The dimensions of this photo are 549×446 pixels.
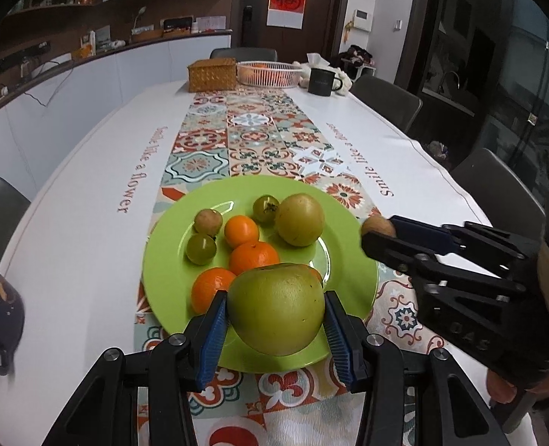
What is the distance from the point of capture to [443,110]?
157.0 cm

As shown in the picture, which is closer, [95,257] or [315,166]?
[95,257]

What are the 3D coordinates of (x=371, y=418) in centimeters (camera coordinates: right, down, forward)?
(2.5, 5.0, 4.0)

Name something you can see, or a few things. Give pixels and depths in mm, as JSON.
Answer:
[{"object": "small brown fruit", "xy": [207, 223], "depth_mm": 212}, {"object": "round brown fruit", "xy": [377, 226], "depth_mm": 141}, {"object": "large green apple", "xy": [276, 308], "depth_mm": 91}, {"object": "black mug", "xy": [321, 79], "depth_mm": 671}, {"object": "green plate", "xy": [168, 252], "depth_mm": 198}, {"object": "yellow-green apple", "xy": [299, 219], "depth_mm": 205}]

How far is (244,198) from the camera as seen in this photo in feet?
0.857

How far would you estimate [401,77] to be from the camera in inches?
52.59

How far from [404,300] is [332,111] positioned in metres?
0.549

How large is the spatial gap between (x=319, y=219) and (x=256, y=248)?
0.069 m

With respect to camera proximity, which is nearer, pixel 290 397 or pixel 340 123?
pixel 290 397

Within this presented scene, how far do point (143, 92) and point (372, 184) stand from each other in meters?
0.899

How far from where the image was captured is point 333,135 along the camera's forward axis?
45.4 centimetres

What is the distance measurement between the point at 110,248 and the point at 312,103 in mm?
627

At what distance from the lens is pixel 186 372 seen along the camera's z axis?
2.39 inches

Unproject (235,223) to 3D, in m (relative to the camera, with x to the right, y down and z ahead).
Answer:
(-0.034, 0.000, 0.205)

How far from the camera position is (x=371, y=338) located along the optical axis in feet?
0.247

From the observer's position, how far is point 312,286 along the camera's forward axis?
103 millimetres

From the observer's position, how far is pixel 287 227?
0.208 meters

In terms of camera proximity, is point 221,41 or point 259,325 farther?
point 221,41
